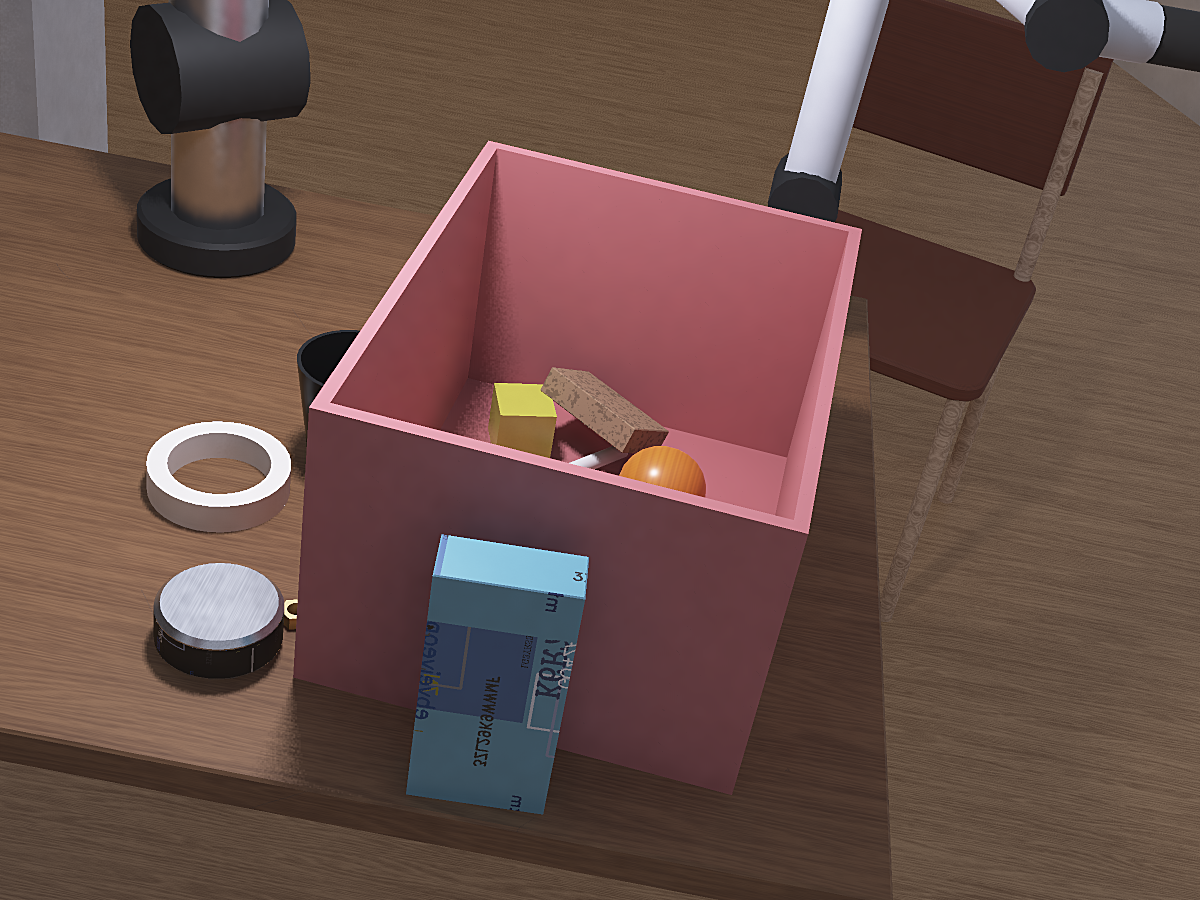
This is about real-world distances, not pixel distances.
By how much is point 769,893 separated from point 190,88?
80.8 cm

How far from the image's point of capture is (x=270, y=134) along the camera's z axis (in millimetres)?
3663

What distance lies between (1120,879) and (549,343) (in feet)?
4.421

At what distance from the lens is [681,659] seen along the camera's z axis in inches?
39.42

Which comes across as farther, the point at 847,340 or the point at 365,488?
the point at 847,340

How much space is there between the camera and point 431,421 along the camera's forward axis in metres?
1.283

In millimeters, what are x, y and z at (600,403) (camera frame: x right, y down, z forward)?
(0, -37, 1282)

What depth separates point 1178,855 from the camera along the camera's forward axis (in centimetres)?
229.3

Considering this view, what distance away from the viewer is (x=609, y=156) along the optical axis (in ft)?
12.596

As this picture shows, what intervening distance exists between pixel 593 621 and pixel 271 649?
230 mm

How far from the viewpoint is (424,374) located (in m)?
1.211

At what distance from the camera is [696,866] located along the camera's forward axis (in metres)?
1.006

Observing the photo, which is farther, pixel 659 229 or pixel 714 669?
pixel 659 229

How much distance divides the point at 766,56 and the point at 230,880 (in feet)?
10.219

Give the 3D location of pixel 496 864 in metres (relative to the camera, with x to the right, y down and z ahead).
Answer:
(-0.133, 0.535, 2.096)

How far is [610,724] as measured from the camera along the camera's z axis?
104.4 centimetres

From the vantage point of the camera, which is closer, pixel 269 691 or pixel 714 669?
pixel 714 669

